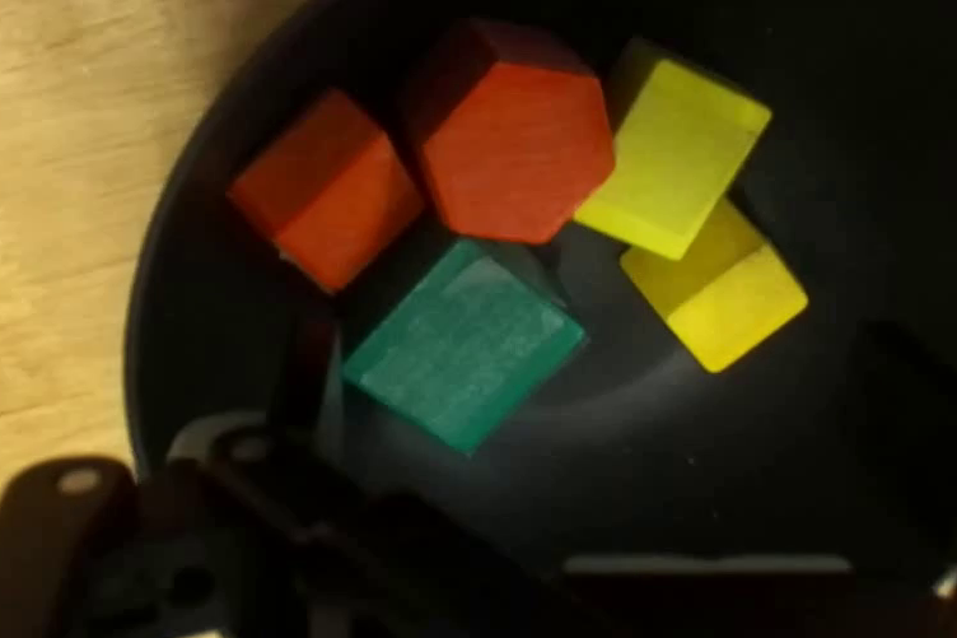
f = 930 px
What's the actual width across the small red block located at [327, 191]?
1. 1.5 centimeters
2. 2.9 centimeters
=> 2
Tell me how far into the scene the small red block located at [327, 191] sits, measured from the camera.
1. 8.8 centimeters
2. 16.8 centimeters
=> 2
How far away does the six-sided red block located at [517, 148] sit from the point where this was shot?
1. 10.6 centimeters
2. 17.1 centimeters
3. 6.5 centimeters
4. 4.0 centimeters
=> 2
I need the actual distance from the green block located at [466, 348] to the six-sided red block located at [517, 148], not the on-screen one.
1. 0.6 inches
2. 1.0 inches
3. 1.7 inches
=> 3
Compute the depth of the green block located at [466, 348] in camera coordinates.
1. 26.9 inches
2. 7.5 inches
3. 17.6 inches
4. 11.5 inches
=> 2
